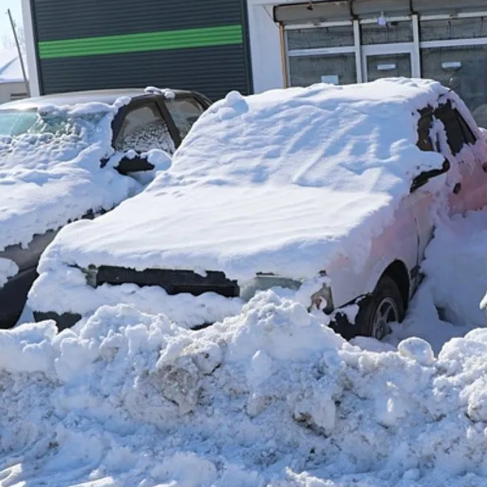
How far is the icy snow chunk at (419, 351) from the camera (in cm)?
439.8
